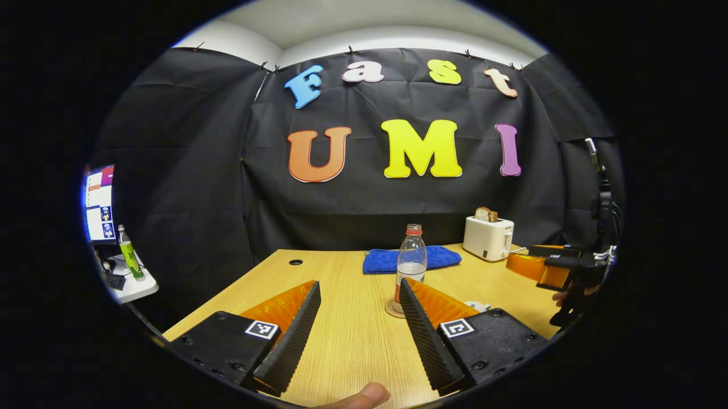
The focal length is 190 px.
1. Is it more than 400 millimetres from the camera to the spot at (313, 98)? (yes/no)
yes
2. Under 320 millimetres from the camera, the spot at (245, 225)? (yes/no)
no
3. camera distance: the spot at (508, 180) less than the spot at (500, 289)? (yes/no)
no
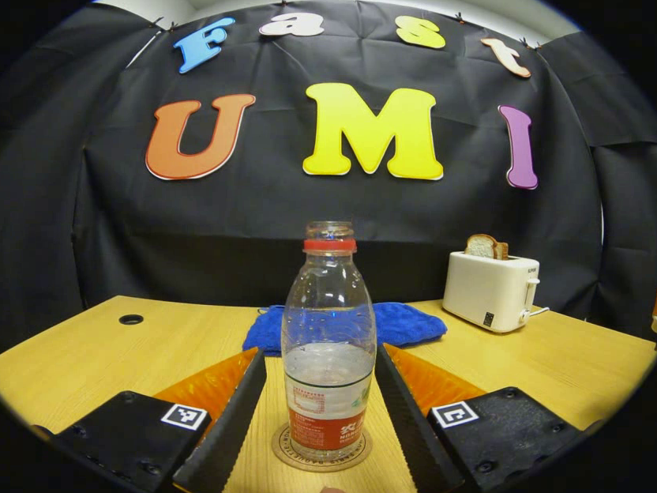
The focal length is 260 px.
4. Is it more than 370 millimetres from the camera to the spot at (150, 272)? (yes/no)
yes
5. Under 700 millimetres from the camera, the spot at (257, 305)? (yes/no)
yes
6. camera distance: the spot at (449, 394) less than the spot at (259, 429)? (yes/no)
yes
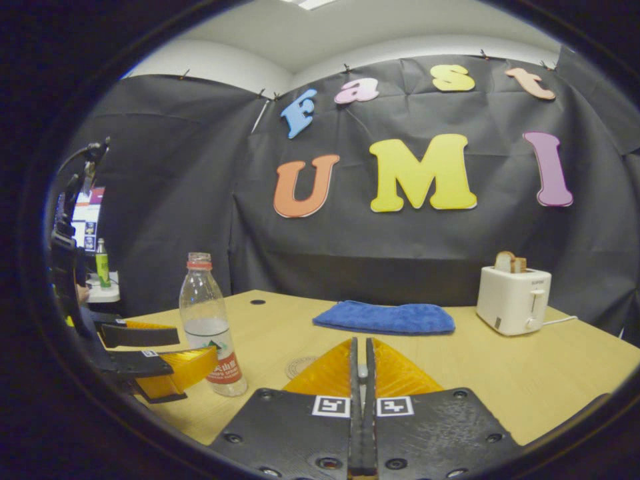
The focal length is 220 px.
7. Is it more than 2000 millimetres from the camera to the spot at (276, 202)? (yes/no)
no
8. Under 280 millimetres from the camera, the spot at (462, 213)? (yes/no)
no
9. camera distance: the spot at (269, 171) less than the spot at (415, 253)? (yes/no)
no
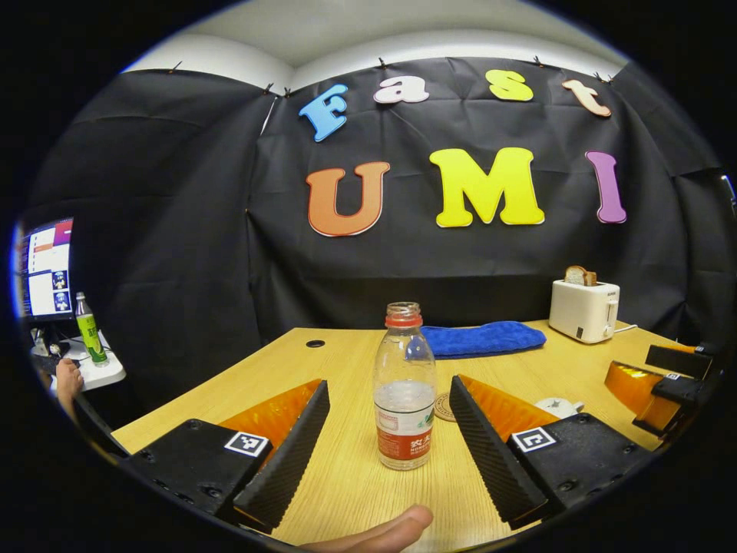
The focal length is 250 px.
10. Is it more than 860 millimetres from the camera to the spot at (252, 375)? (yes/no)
no
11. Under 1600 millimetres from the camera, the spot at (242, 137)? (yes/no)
yes
